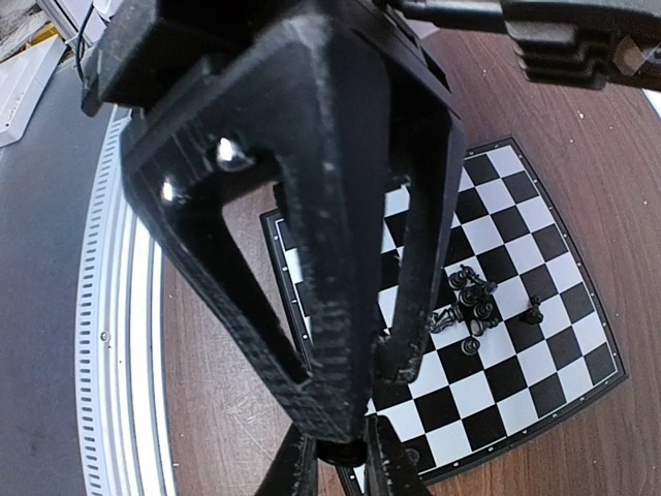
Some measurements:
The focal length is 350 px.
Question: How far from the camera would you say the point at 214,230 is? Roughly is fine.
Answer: About 81 millimetres

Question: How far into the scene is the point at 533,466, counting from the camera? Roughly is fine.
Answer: About 237 millimetres

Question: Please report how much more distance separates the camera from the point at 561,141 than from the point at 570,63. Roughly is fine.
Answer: About 283 millimetres

